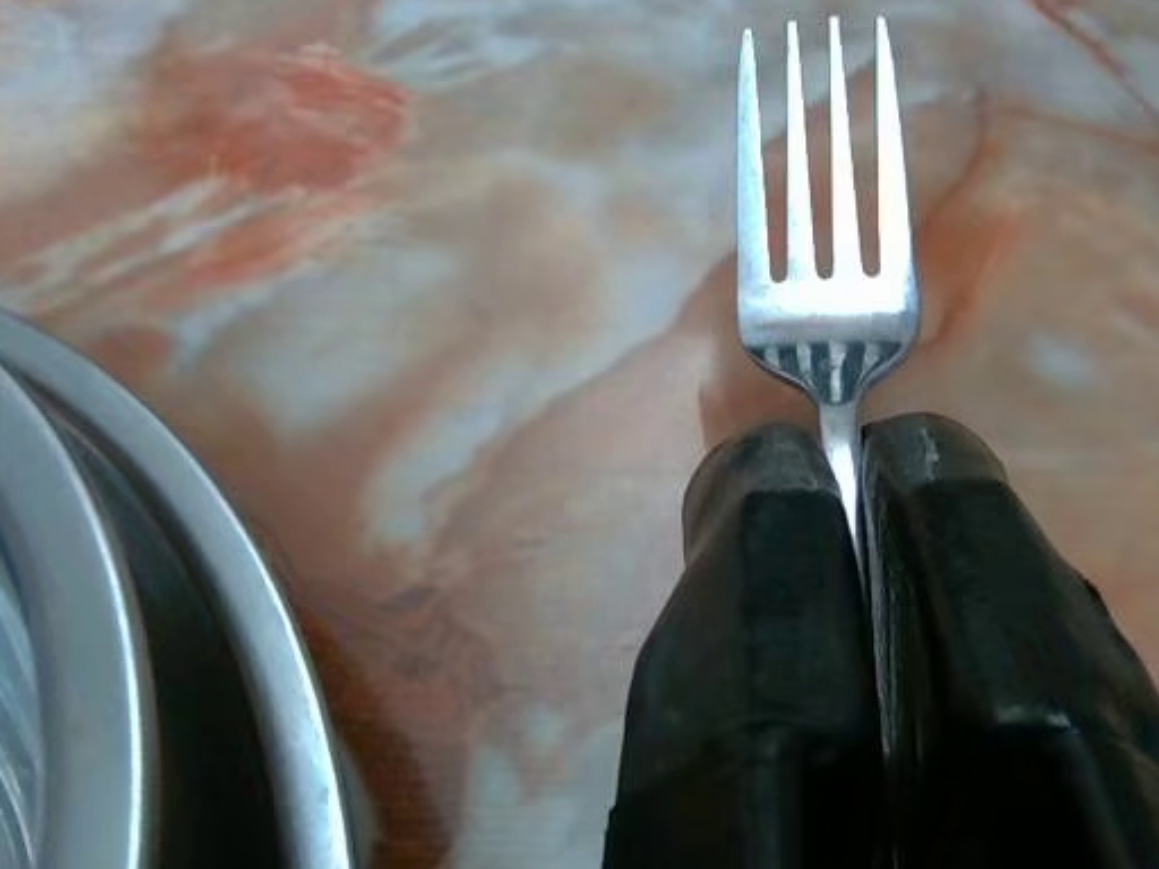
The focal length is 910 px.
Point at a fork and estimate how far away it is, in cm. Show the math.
Position in the image: (836, 331)
Opposite edges: (739, 289), (917, 289)
Size in pixels = 917 - 739 = 178 px
Physical size ~ 2.6 cm
Depth = focal length * physical size / size in pixels = 910 * 2.6 / 178 = 13.3 cm
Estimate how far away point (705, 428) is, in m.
0.14
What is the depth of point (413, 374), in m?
0.14
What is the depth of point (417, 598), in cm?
12.0
